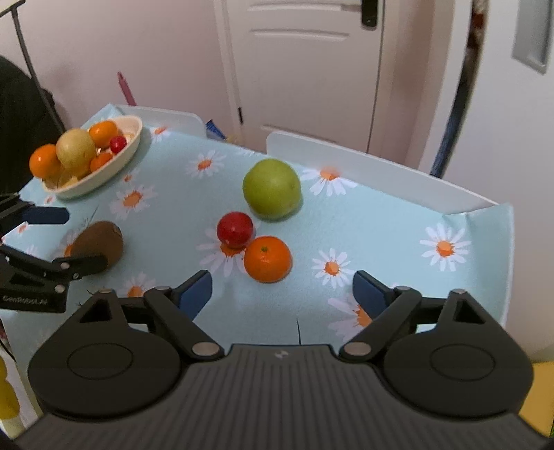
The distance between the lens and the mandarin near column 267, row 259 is 186 mm.
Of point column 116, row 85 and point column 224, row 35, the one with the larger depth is point column 224, row 35.
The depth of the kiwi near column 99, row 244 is 198 mm.
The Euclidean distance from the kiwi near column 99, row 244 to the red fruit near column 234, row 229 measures 134 mm.
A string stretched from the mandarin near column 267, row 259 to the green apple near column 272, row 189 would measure 61 mm.
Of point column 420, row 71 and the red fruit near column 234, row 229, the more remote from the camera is point column 420, row 71.
